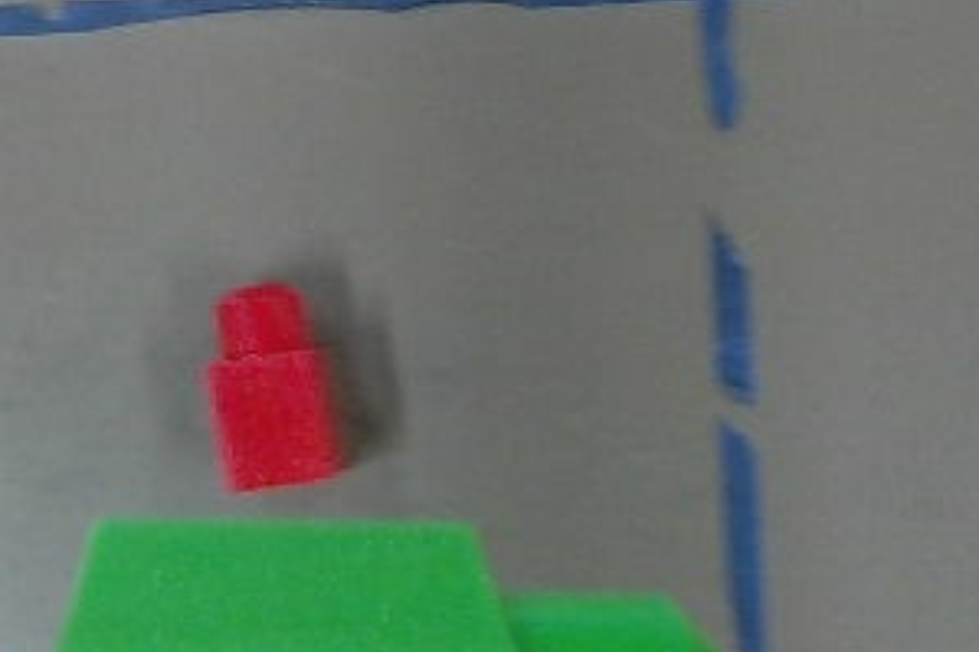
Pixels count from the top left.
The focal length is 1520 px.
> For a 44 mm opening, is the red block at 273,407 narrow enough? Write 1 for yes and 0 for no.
1
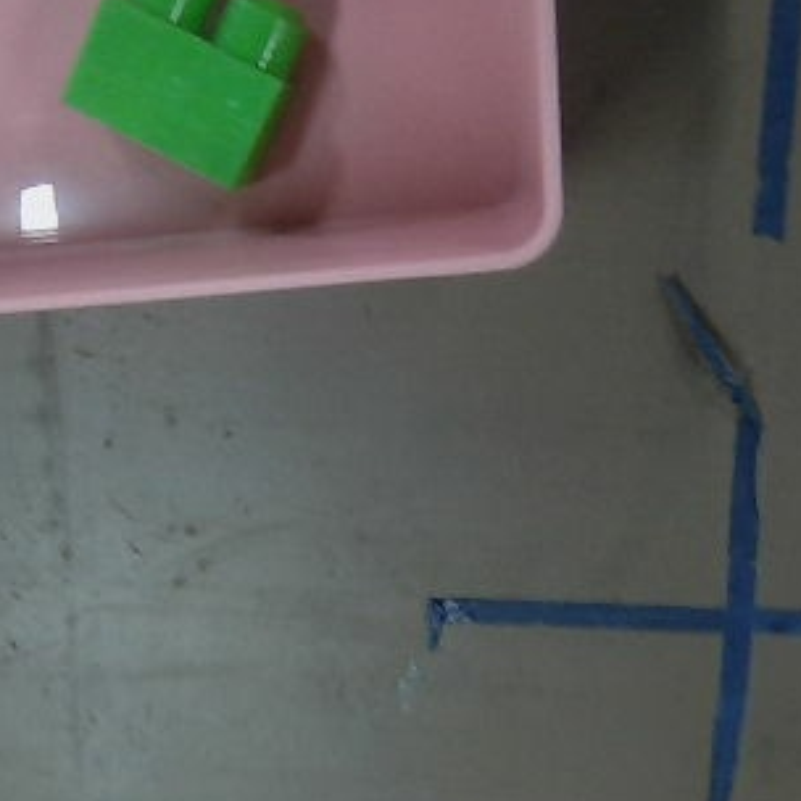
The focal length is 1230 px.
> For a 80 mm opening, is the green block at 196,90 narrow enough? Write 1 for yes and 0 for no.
1
